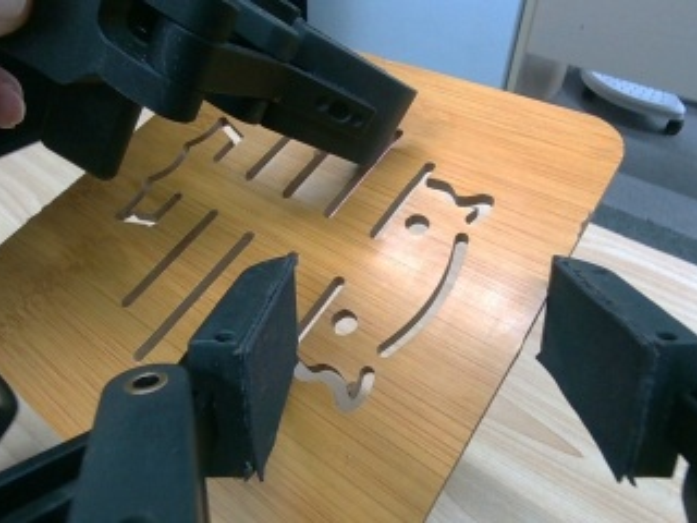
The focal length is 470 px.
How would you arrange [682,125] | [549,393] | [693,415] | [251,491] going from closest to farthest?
[693,415] < [251,491] < [549,393] < [682,125]

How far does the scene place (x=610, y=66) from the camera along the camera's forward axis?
1.192 metres

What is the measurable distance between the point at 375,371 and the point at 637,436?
44 mm

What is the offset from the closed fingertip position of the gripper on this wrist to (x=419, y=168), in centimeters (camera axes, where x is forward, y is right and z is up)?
(0.5, 0.1, 3.1)

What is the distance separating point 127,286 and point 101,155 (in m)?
0.031

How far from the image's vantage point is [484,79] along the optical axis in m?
1.411

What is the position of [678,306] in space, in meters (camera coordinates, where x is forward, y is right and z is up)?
(0.298, 0.220, -0.030)

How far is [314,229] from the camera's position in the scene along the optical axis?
11.0cm

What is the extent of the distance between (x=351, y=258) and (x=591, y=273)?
48mm

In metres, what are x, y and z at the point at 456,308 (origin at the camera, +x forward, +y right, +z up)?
(0.092, 0.021, -0.009)

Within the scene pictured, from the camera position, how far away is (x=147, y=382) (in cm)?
6.4

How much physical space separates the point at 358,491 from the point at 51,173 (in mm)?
422

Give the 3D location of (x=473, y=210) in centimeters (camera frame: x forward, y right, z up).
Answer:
(10.3, 2.8, 1.1)

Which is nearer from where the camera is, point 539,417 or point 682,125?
point 539,417

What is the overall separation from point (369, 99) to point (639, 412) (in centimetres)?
8.7

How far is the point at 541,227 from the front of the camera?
0.318 ft

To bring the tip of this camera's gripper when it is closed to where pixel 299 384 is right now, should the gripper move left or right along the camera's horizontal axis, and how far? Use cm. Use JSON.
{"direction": "left", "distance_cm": 2.6}

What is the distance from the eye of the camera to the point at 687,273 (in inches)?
12.54

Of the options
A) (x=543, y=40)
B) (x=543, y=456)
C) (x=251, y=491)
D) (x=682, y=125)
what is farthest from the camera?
(x=682, y=125)

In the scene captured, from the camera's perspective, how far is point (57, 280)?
0.392ft

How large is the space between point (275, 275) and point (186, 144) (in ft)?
0.277

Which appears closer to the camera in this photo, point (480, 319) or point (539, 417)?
point (480, 319)

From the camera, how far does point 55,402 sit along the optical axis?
3.96 inches

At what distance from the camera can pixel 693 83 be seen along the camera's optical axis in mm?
1091

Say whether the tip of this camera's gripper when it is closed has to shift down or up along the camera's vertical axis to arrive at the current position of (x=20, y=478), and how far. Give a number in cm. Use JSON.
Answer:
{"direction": "down", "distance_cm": 1.7}

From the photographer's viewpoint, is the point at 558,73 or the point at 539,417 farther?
the point at 558,73

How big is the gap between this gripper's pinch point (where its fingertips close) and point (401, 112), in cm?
4.8
